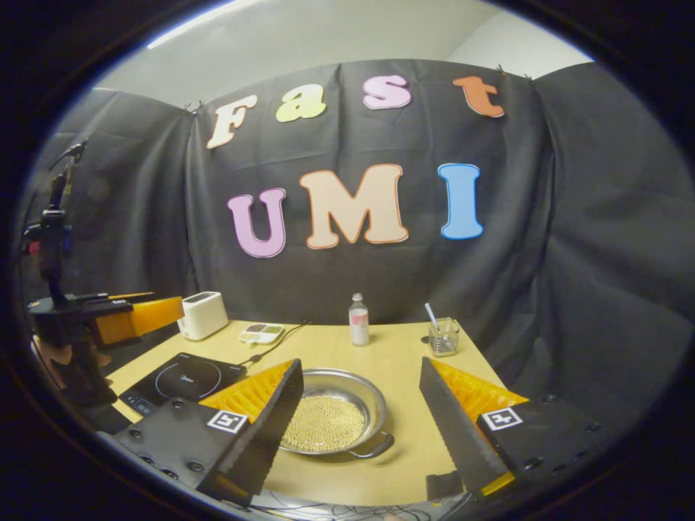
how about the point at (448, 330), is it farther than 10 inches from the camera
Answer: Yes
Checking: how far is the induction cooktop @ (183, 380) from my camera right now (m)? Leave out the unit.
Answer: 0.382
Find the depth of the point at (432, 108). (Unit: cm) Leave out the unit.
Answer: 70.2
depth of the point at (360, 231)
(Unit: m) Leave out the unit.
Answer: 0.815
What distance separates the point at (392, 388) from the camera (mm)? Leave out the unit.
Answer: 478
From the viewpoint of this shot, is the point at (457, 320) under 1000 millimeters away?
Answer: Yes
